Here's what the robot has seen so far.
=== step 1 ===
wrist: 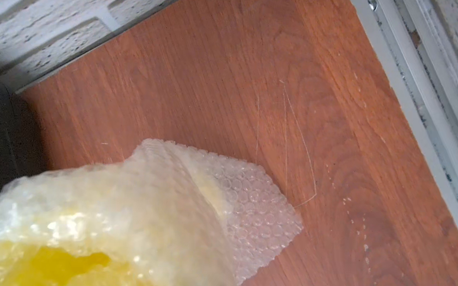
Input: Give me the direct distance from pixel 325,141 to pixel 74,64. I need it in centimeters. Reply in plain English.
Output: The estimated distance from pixel 74,64 to pixel 325,141 is 26.8 cm.
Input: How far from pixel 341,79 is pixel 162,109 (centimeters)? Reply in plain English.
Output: distance from pixel 162,109 to pixel 341,79 is roughly 17.1 cm
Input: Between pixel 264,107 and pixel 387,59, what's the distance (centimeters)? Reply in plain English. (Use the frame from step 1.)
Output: The direct distance between pixel 264,107 and pixel 387,59 works out to 12.8 cm.
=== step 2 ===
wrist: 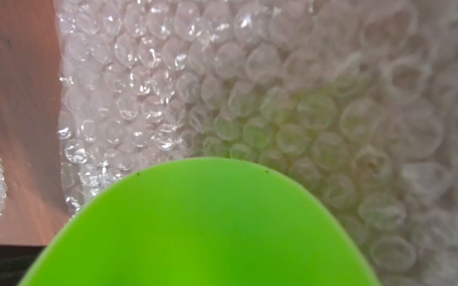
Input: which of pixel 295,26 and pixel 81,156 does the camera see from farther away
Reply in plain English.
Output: Of pixel 295,26 and pixel 81,156, the one sitting further away is pixel 81,156.
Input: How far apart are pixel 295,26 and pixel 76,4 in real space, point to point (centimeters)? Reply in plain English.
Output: The real-world distance between pixel 295,26 and pixel 76,4 is approximately 8.2 cm.
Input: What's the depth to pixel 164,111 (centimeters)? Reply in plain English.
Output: The distance from the camera to pixel 164,111 is 9.7 cm.
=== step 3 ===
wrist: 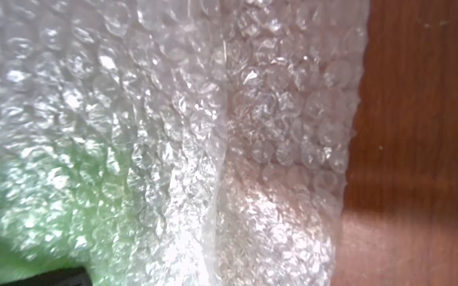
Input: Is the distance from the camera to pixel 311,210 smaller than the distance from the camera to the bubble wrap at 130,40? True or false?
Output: False
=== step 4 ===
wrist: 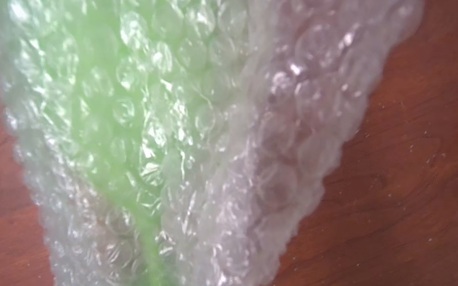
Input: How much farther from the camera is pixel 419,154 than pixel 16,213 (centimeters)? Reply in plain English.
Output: The front-to-back separation from pixel 16,213 back to pixel 419,154 is 5.7 cm.
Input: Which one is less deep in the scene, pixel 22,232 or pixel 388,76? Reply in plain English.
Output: The nearer to the camera, of pixel 22,232 and pixel 388,76, is pixel 22,232.
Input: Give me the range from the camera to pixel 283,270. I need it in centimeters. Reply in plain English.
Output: Pixel 283,270 lies at roughly 19.2 cm from the camera.
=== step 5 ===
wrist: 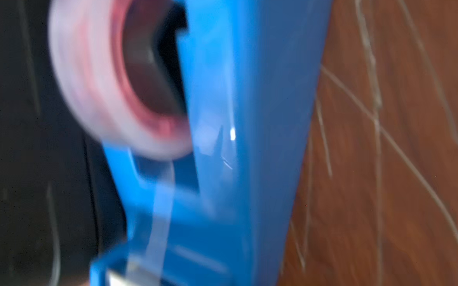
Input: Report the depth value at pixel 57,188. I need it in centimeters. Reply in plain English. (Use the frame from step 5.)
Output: The range from the camera to pixel 57,188 is 6.9 cm.
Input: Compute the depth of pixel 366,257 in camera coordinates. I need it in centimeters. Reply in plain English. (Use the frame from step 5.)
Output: Looking through the camera, pixel 366,257 is about 7.8 cm away.
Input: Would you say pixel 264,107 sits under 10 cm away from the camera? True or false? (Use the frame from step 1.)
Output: False
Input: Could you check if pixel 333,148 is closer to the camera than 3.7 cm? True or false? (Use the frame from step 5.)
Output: False
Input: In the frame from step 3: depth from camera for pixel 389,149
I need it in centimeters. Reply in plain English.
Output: The distance between the lens and pixel 389,149 is 10.2 cm.
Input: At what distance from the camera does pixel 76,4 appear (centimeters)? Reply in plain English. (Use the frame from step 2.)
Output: The estimated depth of pixel 76,4 from the camera is 9.9 cm.
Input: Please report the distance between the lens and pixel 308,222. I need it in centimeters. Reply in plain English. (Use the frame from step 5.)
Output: Pixel 308,222 sits 8.5 cm from the camera.
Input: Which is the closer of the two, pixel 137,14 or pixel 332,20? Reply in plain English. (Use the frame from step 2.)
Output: The nearer to the camera, of pixel 137,14 and pixel 332,20, is pixel 332,20.
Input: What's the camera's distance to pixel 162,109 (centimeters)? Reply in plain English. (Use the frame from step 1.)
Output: Relative to the camera, pixel 162,109 sits at a depth of 26.3 cm.
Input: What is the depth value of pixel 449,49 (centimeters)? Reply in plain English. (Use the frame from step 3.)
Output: Measured from the camera, pixel 449,49 is 8.9 cm away.
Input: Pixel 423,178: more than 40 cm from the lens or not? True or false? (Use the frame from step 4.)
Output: False
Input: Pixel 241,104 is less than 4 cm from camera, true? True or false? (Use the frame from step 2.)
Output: False
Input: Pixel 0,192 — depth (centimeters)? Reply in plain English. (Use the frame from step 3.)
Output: From the lens, pixel 0,192 is about 10.8 cm away.
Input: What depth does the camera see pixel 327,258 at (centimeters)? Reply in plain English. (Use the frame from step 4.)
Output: From where the picture was taken, pixel 327,258 is about 19.9 cm away.
